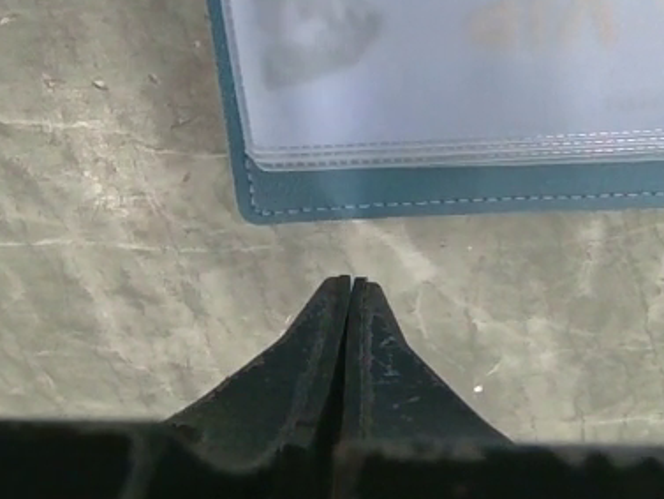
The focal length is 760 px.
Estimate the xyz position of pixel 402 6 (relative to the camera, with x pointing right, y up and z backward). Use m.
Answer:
(0.013, 0.043, -0.131)

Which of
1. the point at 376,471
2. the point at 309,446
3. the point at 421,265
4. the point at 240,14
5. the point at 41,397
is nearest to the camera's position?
the point at 376,471

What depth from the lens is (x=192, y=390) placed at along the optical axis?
7.66 inches

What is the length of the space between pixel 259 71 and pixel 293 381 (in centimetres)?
6.8

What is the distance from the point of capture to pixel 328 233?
168mm

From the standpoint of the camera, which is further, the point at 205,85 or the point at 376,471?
the point at 205,85

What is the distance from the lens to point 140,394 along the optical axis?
19.6 cm

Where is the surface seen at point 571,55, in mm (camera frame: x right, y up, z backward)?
(44, 36, -136)

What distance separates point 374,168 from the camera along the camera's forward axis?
0.151 metres

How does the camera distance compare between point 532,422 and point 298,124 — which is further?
point 532,422

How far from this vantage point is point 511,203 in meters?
0.155

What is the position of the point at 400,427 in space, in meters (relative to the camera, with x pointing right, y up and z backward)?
(0.007, -0.018, -0.080)

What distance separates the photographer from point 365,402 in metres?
0.086

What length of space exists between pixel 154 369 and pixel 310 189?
0.067m

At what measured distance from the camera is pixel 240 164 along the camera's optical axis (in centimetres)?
15.3

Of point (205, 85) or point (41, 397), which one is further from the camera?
point (41, 397)

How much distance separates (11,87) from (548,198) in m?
0.109

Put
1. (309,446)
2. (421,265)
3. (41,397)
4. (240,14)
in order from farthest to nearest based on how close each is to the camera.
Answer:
(41,397) > (421,265) > (240,14) > (309,446)

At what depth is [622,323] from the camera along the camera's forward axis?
18.0cm

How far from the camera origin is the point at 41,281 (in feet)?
0.579

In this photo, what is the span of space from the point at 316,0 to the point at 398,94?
0.077 feet

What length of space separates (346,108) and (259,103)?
0.016m
